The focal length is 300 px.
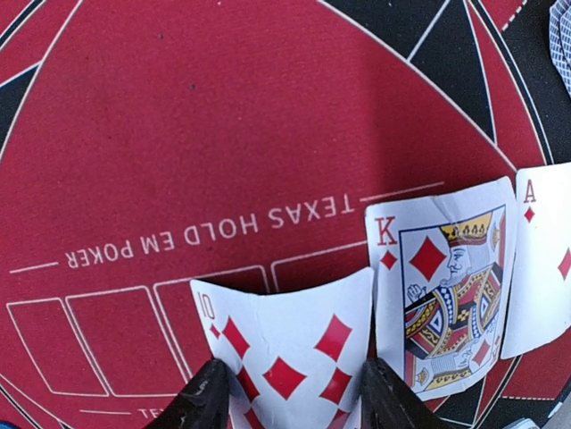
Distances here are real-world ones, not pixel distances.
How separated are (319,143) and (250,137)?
0.02 metres

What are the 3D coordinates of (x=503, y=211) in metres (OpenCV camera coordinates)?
(0.072, 0.000, 0.085)

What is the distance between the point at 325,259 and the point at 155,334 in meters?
0.06

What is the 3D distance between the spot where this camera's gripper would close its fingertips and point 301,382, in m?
0.02

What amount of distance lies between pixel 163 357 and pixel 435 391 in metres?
0.10

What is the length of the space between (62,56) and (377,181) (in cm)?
10.7

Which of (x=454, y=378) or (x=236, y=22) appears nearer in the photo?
(x=236, y=22)

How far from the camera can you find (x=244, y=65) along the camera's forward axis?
0.08 meters

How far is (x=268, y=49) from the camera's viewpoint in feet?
0.25

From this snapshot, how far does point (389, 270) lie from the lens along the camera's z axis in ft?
0.28

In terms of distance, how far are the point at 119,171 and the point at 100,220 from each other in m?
0.02

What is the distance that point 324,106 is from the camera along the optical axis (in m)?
0.08

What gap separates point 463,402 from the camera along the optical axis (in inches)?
4.23

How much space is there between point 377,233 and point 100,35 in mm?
104

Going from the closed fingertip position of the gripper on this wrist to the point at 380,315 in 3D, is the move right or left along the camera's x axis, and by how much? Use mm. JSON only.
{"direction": "right", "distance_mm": 27}

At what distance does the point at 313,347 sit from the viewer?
0.08 meters

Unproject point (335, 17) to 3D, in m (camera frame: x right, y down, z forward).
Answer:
(0.013, -0.056, 0.075)

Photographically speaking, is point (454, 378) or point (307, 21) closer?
point (307, 21)

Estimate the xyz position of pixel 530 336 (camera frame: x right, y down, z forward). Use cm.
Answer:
(10.9, 5.6, 9.9)

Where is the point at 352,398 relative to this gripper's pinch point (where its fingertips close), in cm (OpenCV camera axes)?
(1.9, 0.5, -0.8)

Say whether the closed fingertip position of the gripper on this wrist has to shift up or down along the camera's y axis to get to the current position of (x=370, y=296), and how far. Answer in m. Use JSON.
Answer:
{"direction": "up", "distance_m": 0.031}

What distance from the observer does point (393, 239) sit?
85 millimetres

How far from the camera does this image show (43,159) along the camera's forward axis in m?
0.07

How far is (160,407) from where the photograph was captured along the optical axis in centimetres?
9.3
